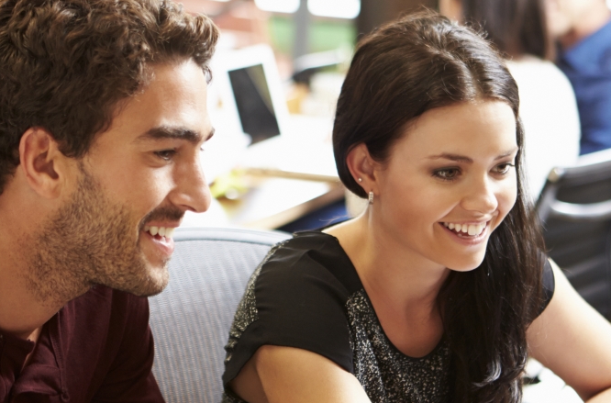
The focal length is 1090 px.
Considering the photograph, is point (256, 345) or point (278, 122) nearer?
point (256, 345)

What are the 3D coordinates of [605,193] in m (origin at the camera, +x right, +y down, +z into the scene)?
(0.73, -0.02, 2.63)

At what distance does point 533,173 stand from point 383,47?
1.31 m

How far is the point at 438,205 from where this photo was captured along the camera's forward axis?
4.43 ft

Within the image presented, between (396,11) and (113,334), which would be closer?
(113,334)

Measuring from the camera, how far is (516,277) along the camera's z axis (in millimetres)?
1431

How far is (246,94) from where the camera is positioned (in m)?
3.29

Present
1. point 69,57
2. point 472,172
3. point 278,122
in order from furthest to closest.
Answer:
point 278,122, point 472,172, point 69,57

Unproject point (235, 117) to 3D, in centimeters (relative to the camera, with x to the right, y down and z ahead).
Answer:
(-20, -24, 319)

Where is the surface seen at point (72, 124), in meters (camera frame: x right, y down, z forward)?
(-0.23, -0.08, 1.10)

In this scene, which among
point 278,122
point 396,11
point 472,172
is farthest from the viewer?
point 396,11

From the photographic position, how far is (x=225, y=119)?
315 cm

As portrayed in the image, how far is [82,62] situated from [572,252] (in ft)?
5.88

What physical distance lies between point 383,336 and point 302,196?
1.52 metres

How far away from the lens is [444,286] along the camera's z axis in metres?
1.43

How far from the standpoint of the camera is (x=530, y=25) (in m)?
2.85

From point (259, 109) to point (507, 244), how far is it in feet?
6.48

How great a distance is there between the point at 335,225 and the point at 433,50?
292 millimetres

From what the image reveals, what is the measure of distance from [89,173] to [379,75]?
1.41ft

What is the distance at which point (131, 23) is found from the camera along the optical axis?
1116 millimetres

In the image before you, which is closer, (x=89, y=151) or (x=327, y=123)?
(x=89, y=151)

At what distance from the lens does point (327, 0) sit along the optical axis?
20.4 feet

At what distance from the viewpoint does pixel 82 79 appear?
109 centimetres
